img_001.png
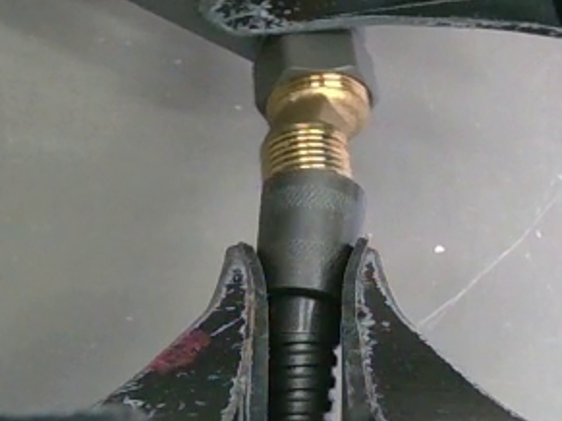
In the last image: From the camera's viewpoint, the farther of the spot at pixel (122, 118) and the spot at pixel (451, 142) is the spot at pixel (451, 142).
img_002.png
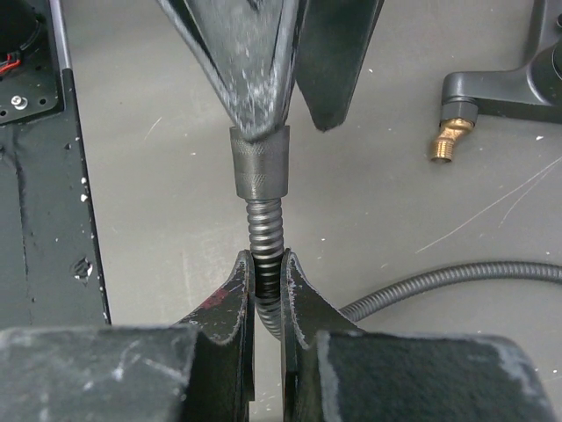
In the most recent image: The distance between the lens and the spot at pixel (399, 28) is 33.6 centimetres.
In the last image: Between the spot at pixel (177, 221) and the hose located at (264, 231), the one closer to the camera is the hose located at (264, 231).
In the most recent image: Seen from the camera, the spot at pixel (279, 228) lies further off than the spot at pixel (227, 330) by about 5.9 centimetres.
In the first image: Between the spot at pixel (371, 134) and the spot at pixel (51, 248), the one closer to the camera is the spot at pixel (51, 248).
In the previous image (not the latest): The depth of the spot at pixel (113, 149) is 22.0 centimetres.
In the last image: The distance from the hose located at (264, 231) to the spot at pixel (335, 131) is 21.1 centimetres.
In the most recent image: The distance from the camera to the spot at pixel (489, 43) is 32.5 centimetres.
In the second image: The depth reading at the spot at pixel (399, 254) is 28.5 centimetres.
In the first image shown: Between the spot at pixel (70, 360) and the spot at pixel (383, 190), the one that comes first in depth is the spot at pixel (70, 360).
